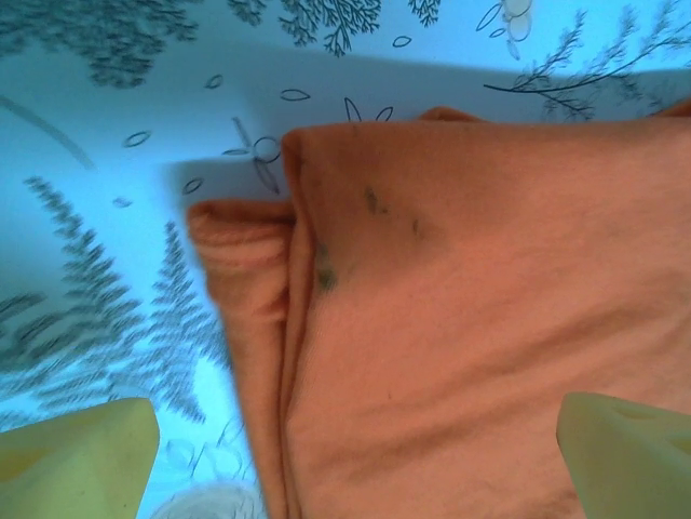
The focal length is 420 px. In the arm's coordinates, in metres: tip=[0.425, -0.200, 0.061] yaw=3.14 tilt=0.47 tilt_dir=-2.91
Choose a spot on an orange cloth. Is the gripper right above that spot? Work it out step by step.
Orange cloth: pixel (457, 273)
Going straight down, the gripper lands at: (323, 369)
Gap right in the image: about 0.040 m
Gap up in the image: about 0.020 m
Image right, in the arm's axes = (cos(yaw), sin(yaw)) = (cos(3.14), sin(3.14)) = (-1.000, 0.002)
Image up, in the arm's axes = (-sin(yaw), cos(yaw)) = (-0.002, -1.000)
Move = gap right * image right + gap up * image up = 0.040 * (-1.000, 0.002) + 0.020 * (-0.002, -1.000) = (-0.040, -0.020) m
Target = tip + move = (0.425, -0.200) + (-0.040, -0.020) = (0.385, -0.220) m
Distance to move = sqrt((-0.040)^2 + (-0.020)^2) = 0.045 m
Lined up (within 0.02 m)? 0.045 >= 0.02, so no
